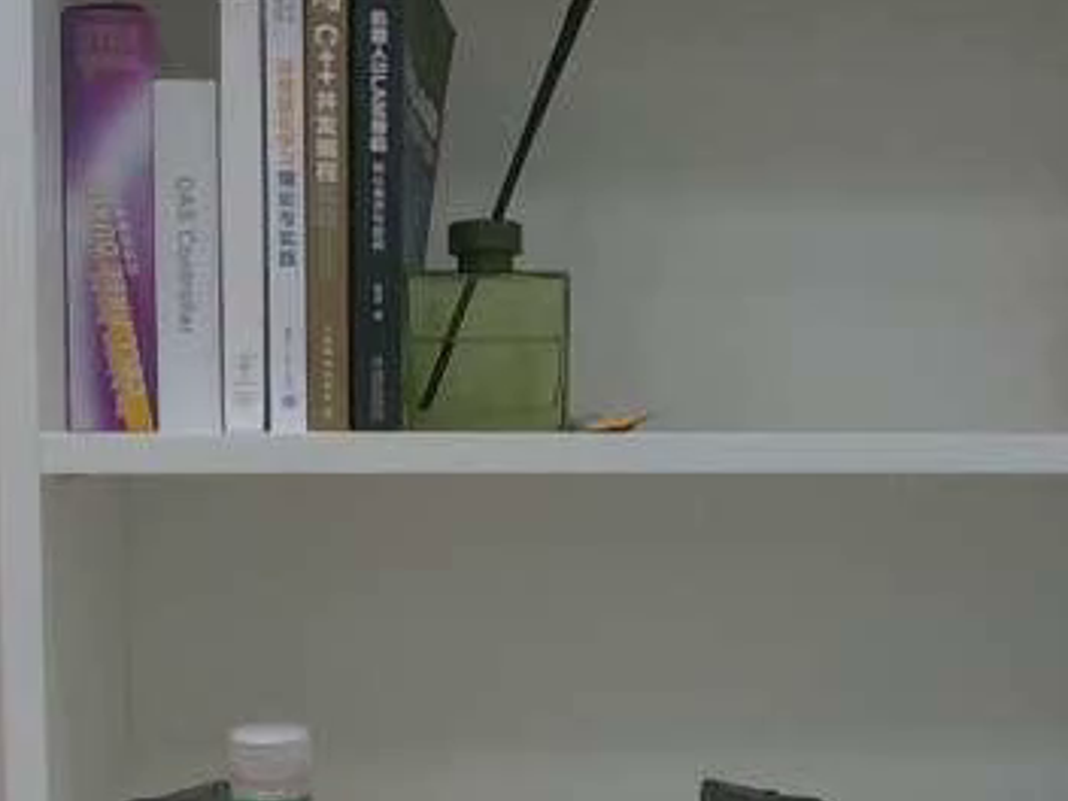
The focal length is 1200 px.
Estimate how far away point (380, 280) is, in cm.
58.0
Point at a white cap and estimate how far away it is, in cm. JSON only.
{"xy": [265, 750], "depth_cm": 56.7}
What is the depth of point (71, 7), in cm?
56.9
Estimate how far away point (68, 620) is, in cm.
59.3
